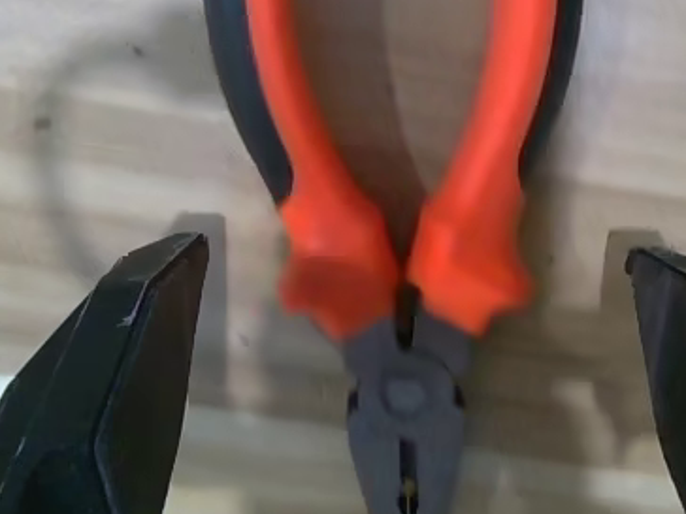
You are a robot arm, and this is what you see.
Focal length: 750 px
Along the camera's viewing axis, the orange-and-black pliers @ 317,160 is 118 millimeters out.
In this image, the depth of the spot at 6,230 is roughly 142 millimeters.
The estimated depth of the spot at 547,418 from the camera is 152 millimeters.
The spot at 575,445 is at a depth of 153 millimeters.
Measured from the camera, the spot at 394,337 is 129 millimeters away.
